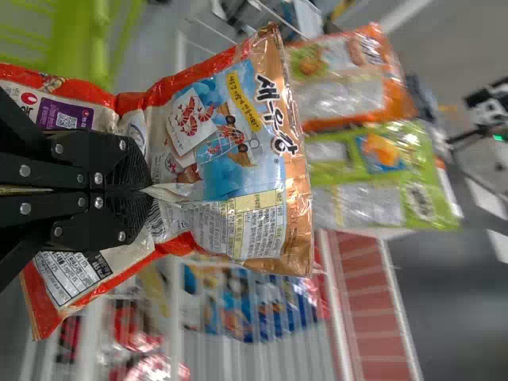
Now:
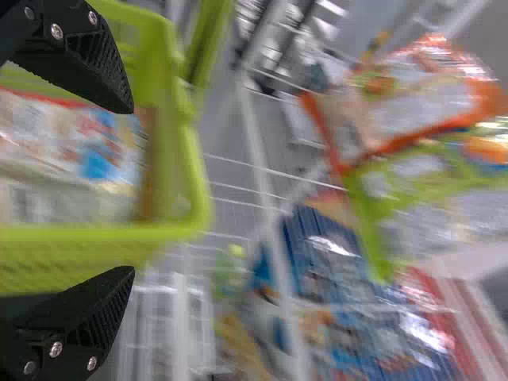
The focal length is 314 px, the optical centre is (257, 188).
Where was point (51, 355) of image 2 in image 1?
on the gripper
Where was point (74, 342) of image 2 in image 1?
on the gripper
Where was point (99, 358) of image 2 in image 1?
on the gripper
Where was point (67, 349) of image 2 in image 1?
on the gripper
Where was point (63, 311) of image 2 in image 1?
on the gripper
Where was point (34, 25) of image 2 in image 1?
on the gripper
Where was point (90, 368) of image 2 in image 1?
on the gripper
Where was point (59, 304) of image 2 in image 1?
on the gripper
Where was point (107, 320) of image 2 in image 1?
on the gripper
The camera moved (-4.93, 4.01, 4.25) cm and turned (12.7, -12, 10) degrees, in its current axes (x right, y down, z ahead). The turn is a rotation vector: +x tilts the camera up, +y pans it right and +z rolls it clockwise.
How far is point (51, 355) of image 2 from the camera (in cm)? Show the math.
In image 1: it moves with the camera, so can't triangulate
Estimated depth ≈ 8.4 cm
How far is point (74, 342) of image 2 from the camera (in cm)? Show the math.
In image 1: it moves with the camera, so can't triangulate
Estimated depth ≈ 9.6 cm
